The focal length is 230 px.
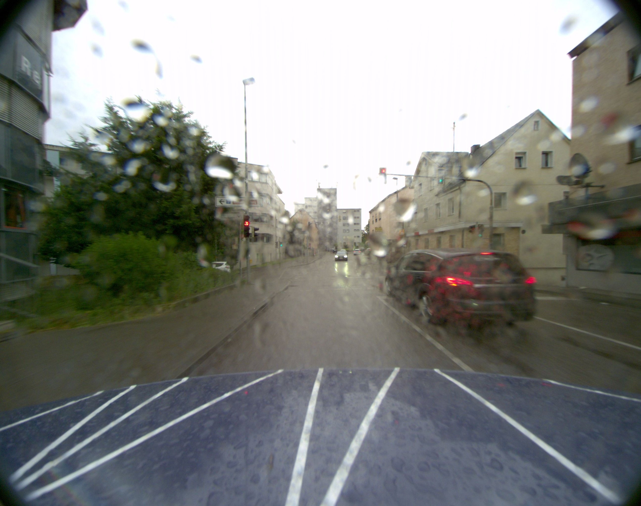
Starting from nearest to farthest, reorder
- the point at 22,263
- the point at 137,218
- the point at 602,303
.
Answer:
the point at 602,303
the point at 22,263
the point at 137,218

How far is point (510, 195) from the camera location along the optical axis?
51.1 ft

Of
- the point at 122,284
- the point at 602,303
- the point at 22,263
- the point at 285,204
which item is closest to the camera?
the point at 122,284

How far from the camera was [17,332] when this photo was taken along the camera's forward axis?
4.03 meters

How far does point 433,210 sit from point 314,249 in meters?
33.3

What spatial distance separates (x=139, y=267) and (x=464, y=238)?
1809 centimetres

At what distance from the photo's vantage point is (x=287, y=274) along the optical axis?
63.2 feet

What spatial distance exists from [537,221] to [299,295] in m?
17.5

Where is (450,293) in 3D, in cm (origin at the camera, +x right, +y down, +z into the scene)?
(241, 71, 421)

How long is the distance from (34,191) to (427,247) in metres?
25.3

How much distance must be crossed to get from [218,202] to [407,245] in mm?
22309

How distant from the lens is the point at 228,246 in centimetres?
2790

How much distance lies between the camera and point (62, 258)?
21347 millimetres

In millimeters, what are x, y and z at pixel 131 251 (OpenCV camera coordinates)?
(-4766, -111, 5648)

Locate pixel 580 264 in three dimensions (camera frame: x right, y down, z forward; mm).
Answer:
(10324, 348, 9001)

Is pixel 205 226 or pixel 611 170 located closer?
pixel 611 170

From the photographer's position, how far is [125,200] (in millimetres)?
10076

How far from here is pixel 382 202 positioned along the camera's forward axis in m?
36.8

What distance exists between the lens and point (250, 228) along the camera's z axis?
31865 millimetres

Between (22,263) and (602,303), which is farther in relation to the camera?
(22,263)

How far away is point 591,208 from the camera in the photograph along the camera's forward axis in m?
7.79

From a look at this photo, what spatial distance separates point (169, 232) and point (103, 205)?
14.3 feet

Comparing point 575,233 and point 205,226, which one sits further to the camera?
point 205,226
